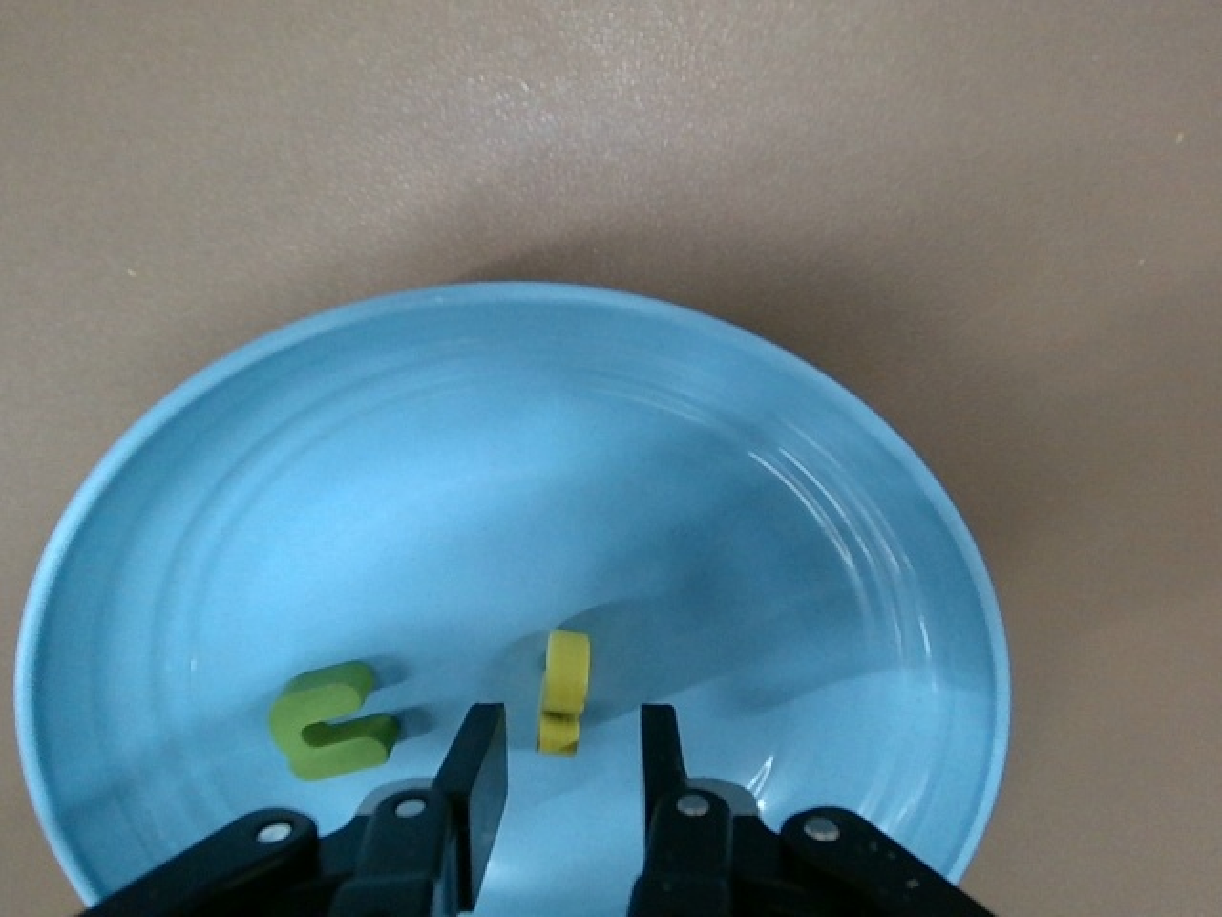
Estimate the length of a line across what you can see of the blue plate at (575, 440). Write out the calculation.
Real size ≈ 18.1 cm
Edges: (29, 599), (995, 599)
Size in pixels = 995 - 29 = 966 px
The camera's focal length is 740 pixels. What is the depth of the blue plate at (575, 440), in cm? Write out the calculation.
Distance = focal length · real size / size in pixels = 740 · 18.1 / 966 = 13.9 cm
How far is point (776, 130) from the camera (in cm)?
13.7
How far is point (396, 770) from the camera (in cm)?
17.1
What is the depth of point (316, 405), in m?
0.139
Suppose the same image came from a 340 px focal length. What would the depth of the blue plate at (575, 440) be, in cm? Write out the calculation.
Distance = focal length · real size / size in pixels = 340 · 18.1 / 966 = 6.4 cm
